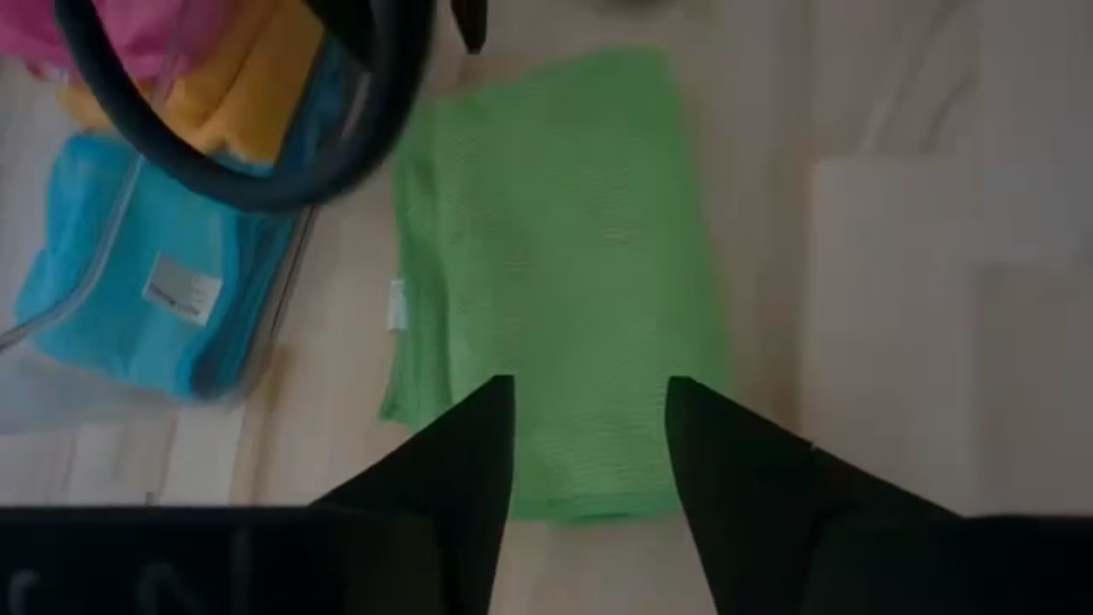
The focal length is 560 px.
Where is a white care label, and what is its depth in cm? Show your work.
Position in the image: (183, 291)
Endpoints: (150, 276), (214, 305)
Size in pixels = √((214 - 150)² + (305 - 276)²) = 70 px
Actual size ≈ 2.9 cm
Depth = focal length × actual size / size in pixels = 560 × 2.9 / 70 = 23.2 cm
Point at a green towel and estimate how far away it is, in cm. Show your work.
Position in the image: (564, 298)
Endpoints: (556, 65), (556, 518)
Size in pixels = 518 - 65 = 453 px
Actual size ≈ 15.3 cm
Depth = focal length × actual size / size in pixels = 560 × 15.3 / 453 = 18.9 cm
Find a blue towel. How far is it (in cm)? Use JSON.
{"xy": [161, 325], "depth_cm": 23.5}
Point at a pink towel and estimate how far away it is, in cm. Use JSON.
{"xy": [139, 31], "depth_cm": 19.0}
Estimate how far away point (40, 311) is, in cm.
23.6
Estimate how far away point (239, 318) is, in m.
0.249
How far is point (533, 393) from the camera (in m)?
0.185
